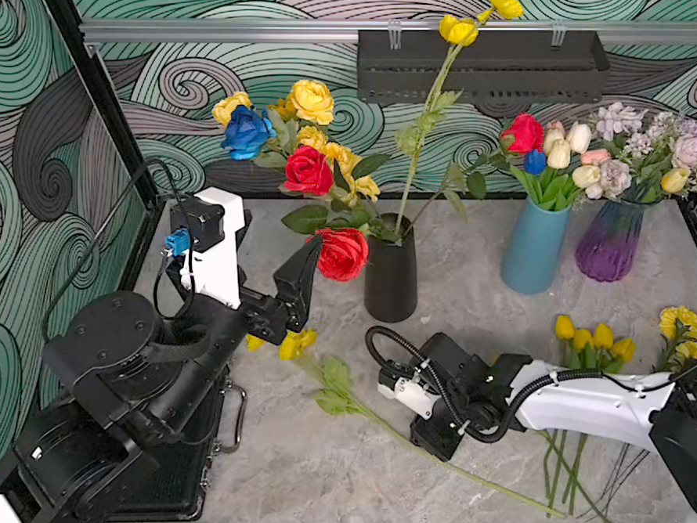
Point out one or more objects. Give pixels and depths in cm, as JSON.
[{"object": "black left corner post", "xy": [111, 116], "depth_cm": 108.7}, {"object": "pink lilac flower bunch", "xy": [652, 153], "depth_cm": 90.6}]
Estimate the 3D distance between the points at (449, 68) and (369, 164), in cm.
21.4
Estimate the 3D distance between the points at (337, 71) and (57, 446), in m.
0.819
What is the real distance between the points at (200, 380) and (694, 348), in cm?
82.0
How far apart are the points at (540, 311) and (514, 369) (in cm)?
42.3
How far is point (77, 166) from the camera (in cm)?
101.2
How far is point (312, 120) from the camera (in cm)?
74.6
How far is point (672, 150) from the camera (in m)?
0.885
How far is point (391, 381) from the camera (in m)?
0.795
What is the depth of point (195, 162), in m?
1.220
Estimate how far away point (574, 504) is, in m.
0.831
